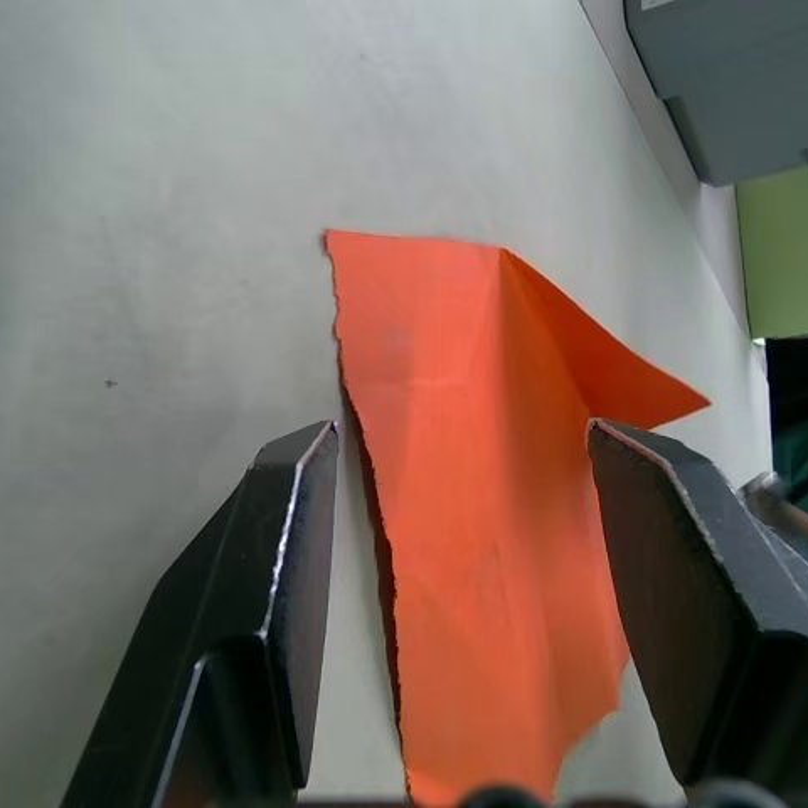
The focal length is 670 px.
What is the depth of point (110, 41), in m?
0.091
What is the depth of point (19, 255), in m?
0.078
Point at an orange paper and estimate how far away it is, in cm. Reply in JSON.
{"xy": [478, 374], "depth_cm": 16.3}
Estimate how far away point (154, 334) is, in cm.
9.3
